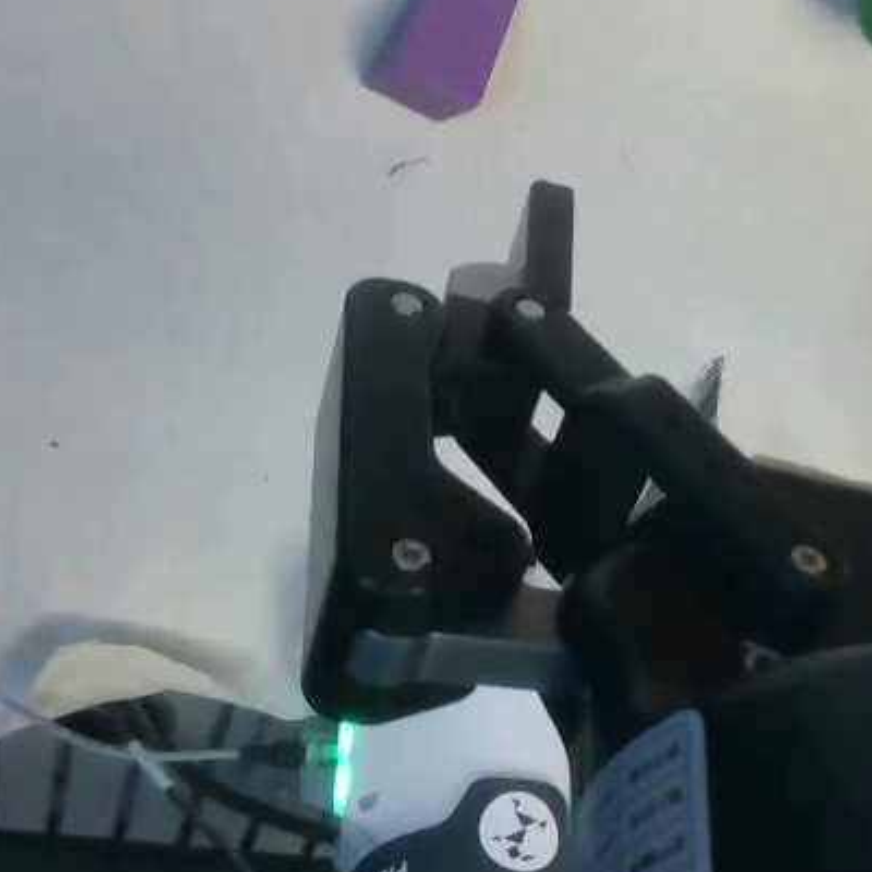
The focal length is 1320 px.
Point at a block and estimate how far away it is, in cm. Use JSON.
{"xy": [434, 64], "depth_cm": 40.8}
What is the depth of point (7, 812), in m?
0.81
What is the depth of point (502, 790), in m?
0.60
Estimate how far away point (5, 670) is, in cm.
69.1
